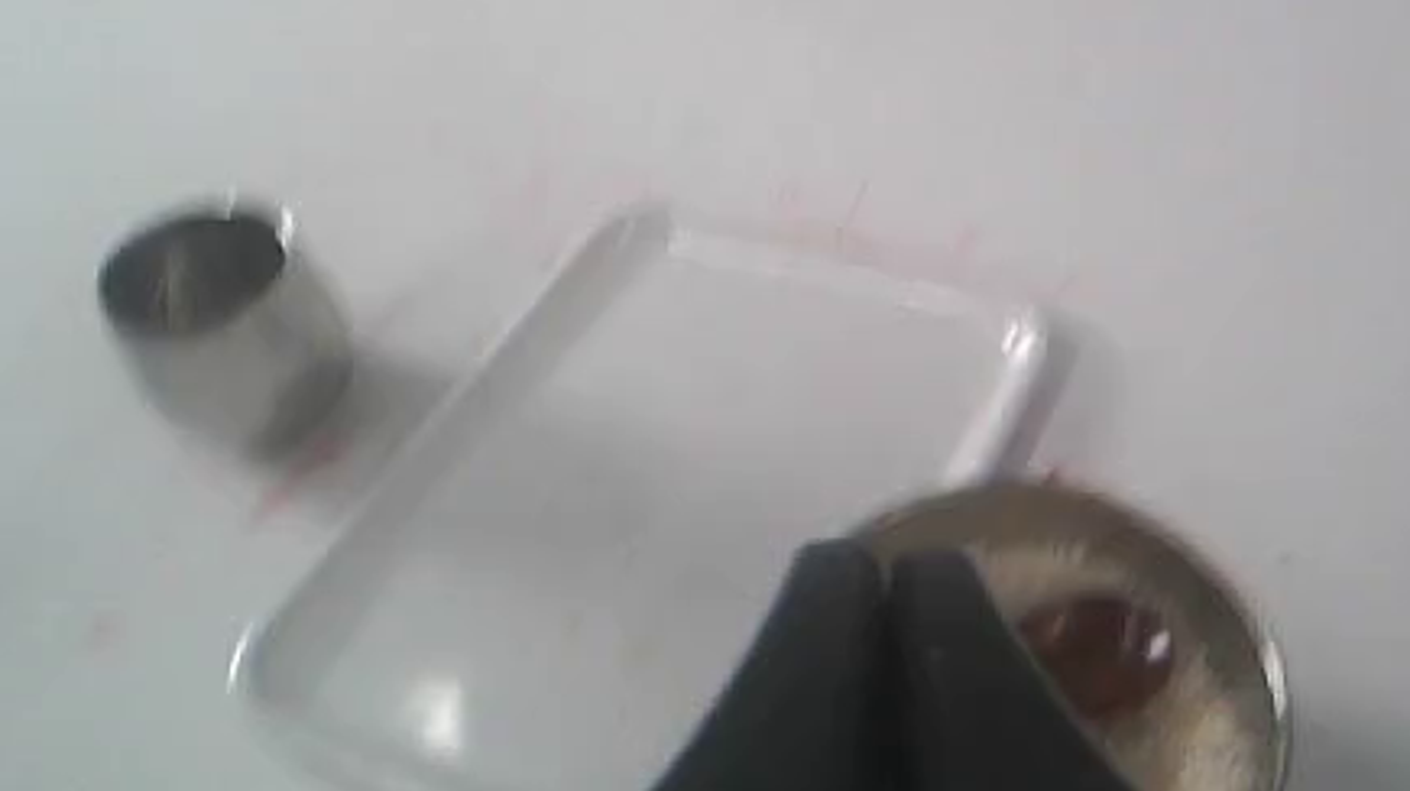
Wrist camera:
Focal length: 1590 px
[INFO] the cup near (x=228, y=316) measured width: 7.5 cm.
[INFO] 3D distance between the bowl near (x=1236, y=669) and the tray near (x=630, y=517): 22.0 cm.
[INFO] the tray near (x=630, y=517) camera distance: 56.1 cm.
